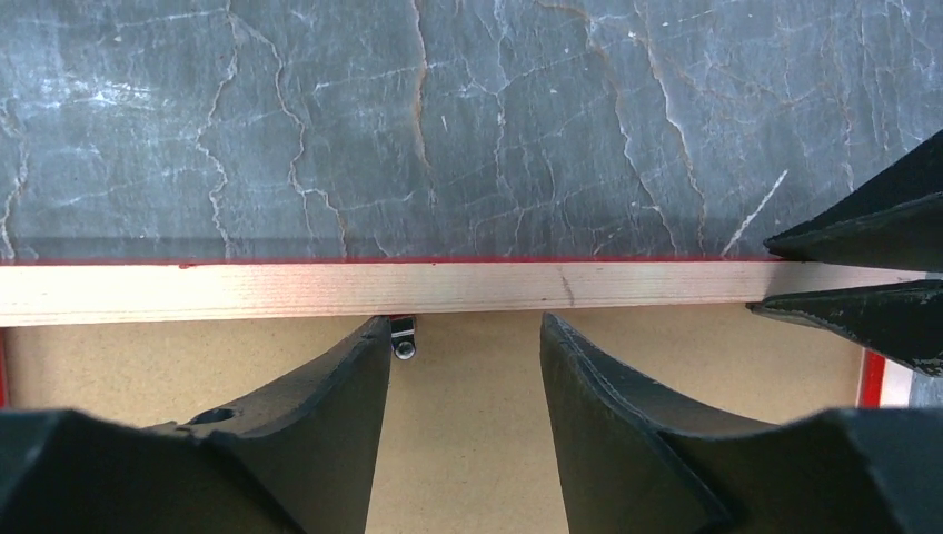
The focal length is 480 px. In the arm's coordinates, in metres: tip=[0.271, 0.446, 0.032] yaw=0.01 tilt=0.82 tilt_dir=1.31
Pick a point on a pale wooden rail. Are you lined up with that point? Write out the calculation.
Pale wooden rail: pixel (50, 294)
Spot straight below the gripper: (456, 316)
Offset right in the picture: about -0.111 m
Offset up in the picture: about 0.013 m
Picture right, in the arm's axes = (cos(yaw), sin(yaw)) = (cos(0.01), sin(0.01)) = (1.000, 0.010)
Picture up, in the arm's axes = (-sin(yaw), cos(yaw)) = (-0.010, 1.000)
Move = offset right * picture right + offset up * picture up = -0.111 * (1.000, 0.010) + 0.013 * (-0.010, 1.000) = (-0.111, 0.012) m
Target = tip + move = (0.271, 0.446) + (-0.111, 0.012) = (0.160, 0.458) m
Length of the move = sqrt((-0.111)^2 + 0.012^2) = 0.112 m
Lined up (within 0.02 m)? 0.112 >= 0.02, so no
